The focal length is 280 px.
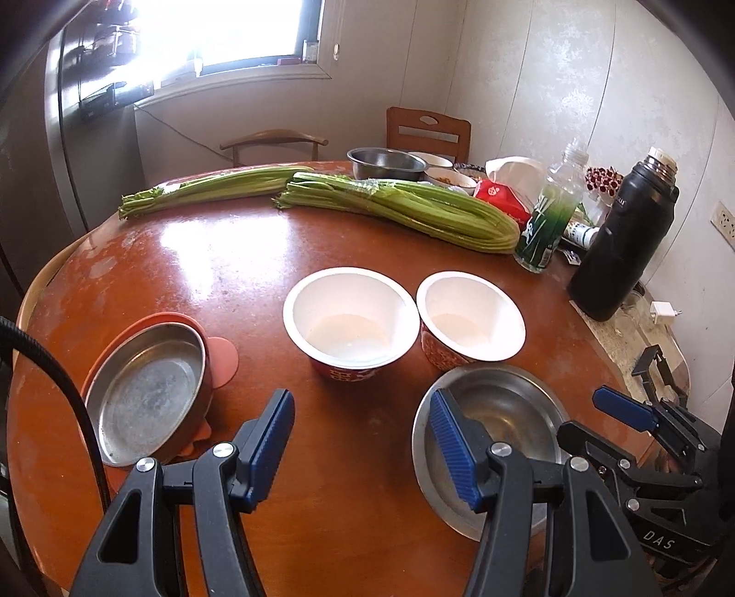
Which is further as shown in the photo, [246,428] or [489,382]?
[489,382]

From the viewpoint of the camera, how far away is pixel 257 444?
0.258 ft

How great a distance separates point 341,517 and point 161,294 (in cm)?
31.2

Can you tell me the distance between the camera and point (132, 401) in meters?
0.172

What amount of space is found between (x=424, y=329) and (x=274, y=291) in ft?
0.559

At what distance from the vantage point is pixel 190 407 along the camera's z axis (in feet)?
0.482

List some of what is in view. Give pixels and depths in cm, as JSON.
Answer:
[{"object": "pink holder", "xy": [223, 363], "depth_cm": 19.7}, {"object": "red packet", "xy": [503, 196], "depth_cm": 41.9}, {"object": "steel bowl", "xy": [510, 413], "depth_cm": 21.6}, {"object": "round brown table", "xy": [348, 505], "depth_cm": 17.1}]

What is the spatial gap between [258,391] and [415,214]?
0.321 m

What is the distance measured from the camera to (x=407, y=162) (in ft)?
1.769

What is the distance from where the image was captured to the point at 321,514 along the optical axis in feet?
0.540

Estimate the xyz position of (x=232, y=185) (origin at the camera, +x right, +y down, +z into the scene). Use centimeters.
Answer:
(-24.7, -25.3, 44.0)

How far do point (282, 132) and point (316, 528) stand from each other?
4.360 ft

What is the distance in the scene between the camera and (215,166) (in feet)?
3.405

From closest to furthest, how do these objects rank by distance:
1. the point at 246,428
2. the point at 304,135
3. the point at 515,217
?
the point at 246,428, the point at 515,217, the point at 304,135

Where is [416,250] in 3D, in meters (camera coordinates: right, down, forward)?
(0.073, -0.101, 0.390)

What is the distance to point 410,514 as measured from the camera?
0.170m

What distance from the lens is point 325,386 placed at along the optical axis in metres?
0.236
